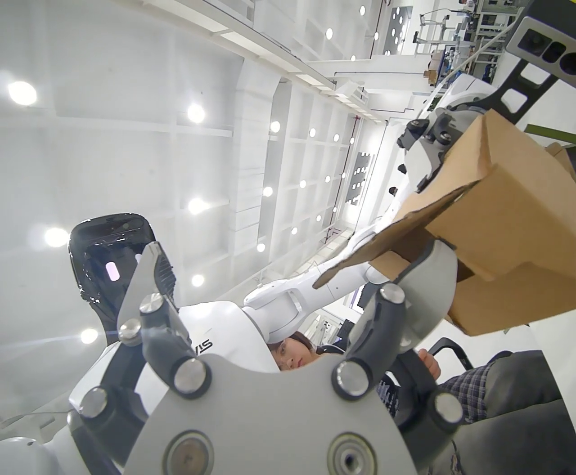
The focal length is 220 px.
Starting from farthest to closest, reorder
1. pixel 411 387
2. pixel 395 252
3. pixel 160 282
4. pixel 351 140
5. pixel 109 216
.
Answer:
pixel 351 140, pixel 109 216, pixel 395 252, pixel 160 282, pixel 411 387

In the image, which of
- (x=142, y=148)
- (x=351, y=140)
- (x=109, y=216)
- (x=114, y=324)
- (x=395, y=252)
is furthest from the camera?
(x=351, y=140)

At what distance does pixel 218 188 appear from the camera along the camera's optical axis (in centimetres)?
426.4

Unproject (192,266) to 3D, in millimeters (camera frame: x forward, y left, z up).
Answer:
(4381, 1850, -839)

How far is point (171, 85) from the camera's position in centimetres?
318.4

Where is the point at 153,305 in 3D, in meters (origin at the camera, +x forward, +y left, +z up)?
(0.074, 0.046, -0.028)

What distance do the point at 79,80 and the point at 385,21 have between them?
628.7cm

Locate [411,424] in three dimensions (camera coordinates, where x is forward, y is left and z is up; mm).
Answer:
(60, -40, -62)

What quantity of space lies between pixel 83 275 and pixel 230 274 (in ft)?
15.427

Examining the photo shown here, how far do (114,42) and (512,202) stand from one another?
4.060 meters

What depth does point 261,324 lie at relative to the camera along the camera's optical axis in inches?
17.67

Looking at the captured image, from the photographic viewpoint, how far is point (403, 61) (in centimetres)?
361.0

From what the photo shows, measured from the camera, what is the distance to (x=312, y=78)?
13.529ft

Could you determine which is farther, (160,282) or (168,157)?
(168,157)

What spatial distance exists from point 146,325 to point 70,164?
149.97 inches

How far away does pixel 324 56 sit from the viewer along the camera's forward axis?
4539mm

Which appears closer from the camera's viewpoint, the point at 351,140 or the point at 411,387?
the point at 411,387

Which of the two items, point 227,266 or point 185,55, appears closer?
point 185,55

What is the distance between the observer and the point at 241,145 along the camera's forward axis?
4126mm

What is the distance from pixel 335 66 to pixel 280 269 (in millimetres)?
4997

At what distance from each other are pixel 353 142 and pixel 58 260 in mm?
6980

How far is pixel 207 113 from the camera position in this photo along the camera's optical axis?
374.9 centimetres

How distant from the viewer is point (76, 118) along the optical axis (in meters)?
2.518
